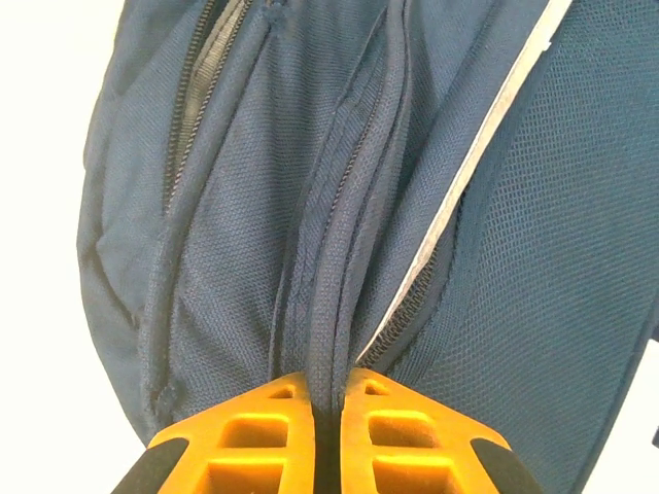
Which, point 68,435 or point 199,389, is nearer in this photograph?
point 199,389

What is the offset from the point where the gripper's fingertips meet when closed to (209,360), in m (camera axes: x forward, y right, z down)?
(0.013, -0.032, -0.003)

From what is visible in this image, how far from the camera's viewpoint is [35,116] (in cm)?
21.8

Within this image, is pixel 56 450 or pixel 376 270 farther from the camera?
pixel 56 450

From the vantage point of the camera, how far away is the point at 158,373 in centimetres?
11.2

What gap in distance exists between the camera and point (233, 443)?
69 millimetres

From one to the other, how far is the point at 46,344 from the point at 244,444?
191mm

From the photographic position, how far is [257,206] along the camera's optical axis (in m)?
0.107

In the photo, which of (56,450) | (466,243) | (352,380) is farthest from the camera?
(56,450)

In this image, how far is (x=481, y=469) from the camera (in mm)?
56

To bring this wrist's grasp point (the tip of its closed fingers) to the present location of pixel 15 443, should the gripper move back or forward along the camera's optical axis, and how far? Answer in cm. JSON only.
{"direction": "forward", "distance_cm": 11.2}

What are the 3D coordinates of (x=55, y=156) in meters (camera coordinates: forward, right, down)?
(0.217, -0.147, -0.047)

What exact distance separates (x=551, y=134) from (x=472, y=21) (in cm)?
3.8

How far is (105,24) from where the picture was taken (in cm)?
22.5

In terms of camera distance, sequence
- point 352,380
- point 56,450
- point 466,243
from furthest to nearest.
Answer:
point 56,450, point 466,243, point 352,380

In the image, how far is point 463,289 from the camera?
10.7 cm

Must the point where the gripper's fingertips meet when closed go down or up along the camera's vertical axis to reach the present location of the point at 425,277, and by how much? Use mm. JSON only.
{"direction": "up", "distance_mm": 26}

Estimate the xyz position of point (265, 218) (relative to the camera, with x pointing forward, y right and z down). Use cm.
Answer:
(10.7, -1.6, -0.7)

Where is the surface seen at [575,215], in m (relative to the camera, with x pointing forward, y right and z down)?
(0.114, 0.071, -0.008)

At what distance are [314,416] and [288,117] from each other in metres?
0.077

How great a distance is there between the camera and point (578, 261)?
0.378 feet

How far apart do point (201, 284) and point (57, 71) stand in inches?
7.65

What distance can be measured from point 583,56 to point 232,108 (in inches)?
3.89

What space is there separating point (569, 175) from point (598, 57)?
0.112 ft

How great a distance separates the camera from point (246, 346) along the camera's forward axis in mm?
106

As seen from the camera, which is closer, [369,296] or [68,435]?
[369,296]

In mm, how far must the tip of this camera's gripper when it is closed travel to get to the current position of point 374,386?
16
